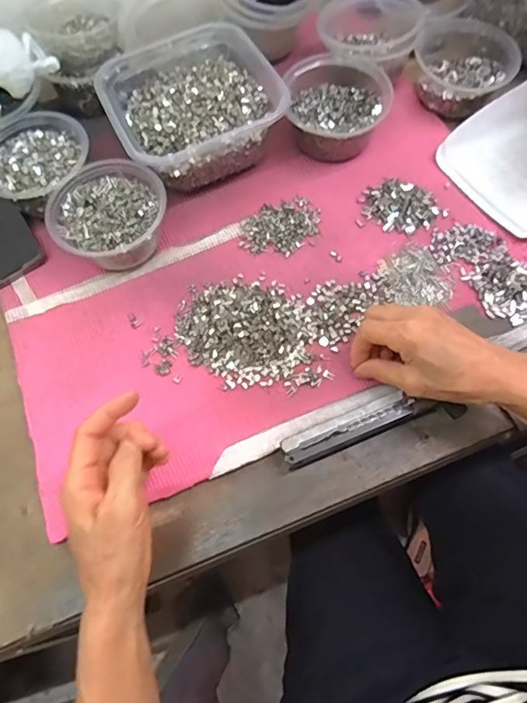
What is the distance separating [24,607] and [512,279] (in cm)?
51.3

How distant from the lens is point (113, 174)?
494 millimetres

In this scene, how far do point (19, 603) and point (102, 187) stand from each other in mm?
381

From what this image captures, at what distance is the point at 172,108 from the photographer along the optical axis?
526 mm

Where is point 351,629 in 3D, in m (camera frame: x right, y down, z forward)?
(0.096, 0.302, 0.528)

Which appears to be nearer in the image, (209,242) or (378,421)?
(378,421)

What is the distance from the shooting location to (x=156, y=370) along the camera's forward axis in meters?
0.455

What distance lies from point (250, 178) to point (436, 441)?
1.128ft

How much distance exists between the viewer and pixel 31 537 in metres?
0.411

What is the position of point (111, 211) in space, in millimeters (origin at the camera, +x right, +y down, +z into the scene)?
(-148, -136, 472)

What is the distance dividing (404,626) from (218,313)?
1.298 ft

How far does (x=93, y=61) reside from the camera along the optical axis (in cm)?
55.1

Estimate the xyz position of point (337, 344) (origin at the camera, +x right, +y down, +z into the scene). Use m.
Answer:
(0.069, -0.007, 0.453)

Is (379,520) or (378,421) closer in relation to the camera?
(378,421)

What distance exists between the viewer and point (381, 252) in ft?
1.618

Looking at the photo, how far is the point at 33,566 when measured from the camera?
40.3cm

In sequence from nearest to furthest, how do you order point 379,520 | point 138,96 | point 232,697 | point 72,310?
point 72,310
point 138,96
point 379,520
point 232,697

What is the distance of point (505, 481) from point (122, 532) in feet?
1.328

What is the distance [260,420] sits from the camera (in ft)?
1.414

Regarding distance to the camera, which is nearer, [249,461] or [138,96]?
[249,461]

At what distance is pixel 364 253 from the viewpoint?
494mm

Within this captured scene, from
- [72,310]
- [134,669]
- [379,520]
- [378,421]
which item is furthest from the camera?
[379,520]

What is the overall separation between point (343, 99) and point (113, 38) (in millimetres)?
272
